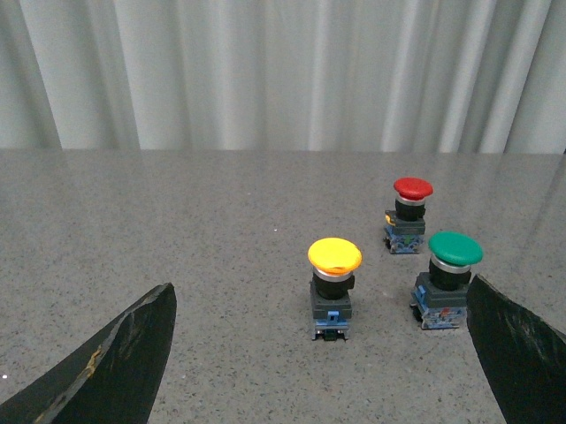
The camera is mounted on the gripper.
Input: farther from camera: the spot at <312, 192> or the spot at <345, 89>?
Output: The spot at <345, 89>.
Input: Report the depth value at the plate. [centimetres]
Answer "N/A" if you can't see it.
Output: N/A
